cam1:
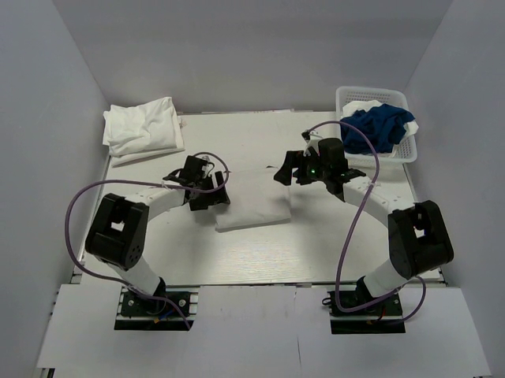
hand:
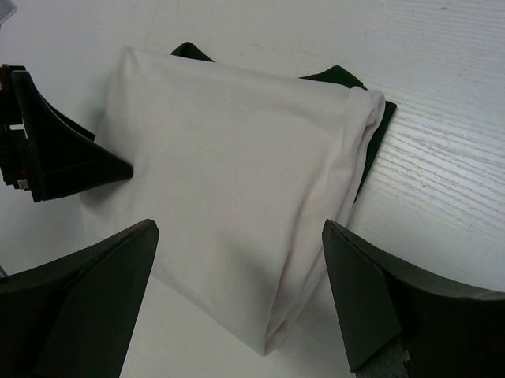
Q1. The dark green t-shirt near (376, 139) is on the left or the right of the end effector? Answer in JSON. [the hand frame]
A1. {"answer": "right"}

